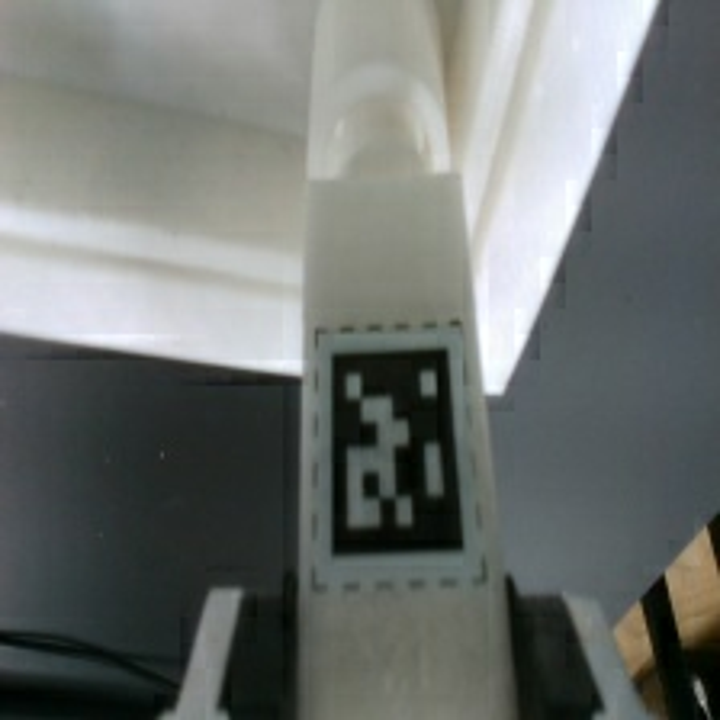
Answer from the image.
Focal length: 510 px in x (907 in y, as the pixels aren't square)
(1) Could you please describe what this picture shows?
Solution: A pale, bar-shaped piece with a printed square-patterned tag is held between the gripper's jaws, with a large white object behind it and a dark grey surface beyond.
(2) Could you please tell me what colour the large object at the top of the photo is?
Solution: It is white.
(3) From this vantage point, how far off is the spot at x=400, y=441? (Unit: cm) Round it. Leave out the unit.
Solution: 7
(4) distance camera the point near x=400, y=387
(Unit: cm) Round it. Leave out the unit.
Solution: 8
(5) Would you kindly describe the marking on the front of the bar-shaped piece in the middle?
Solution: It has a black tag with a pattern of pale squares, surrounded by a light border with a dashed outline.
